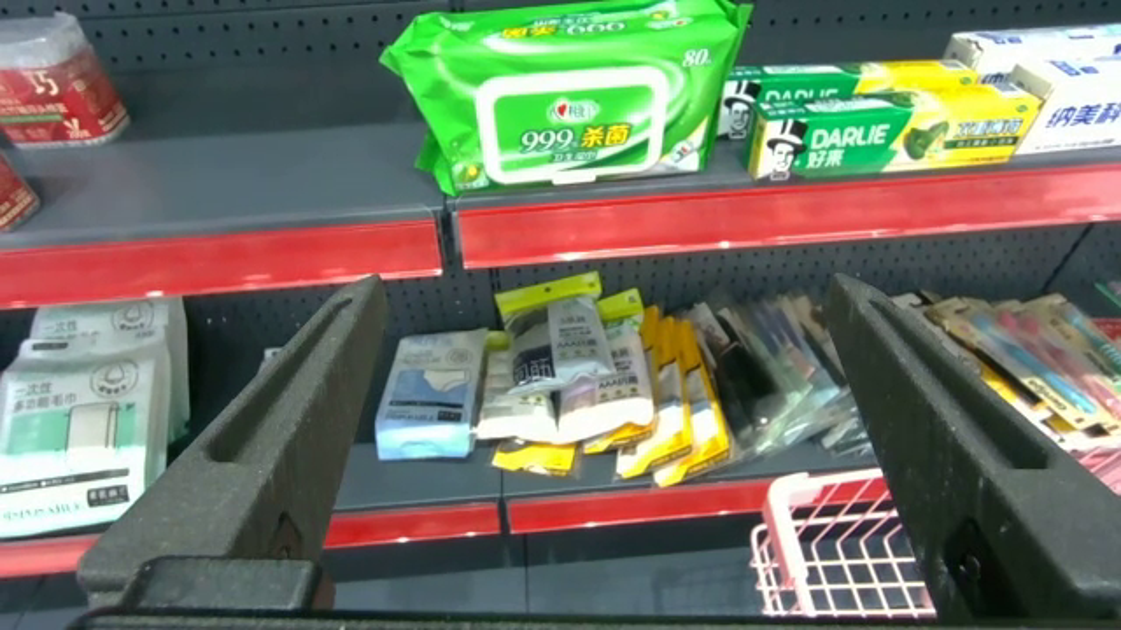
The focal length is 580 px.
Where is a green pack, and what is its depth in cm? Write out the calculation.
Location: (566, 90)
Opposite edges: (417, 105), (723, 83)
Size in the image = √((723 - 417)² + (105 - 83)²) = 307 px
True size ≈ 18.2 cm
Depth = focal length · true size / size in the image = 580 · 18.2 / 307 = 34.4 cm
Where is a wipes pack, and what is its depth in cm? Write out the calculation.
Location: (83, 384)
Opposite edges: (84, 336), (84, 525)
Size in the image = 525 - 336 = 189 px
True size ≈ 22.2 cm
Depth = focal length · true size / size in the image = 580 · 22.2 / 189 = 68.1 cm
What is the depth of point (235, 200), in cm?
40.0
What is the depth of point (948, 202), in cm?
39.1
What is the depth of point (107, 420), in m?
0.632
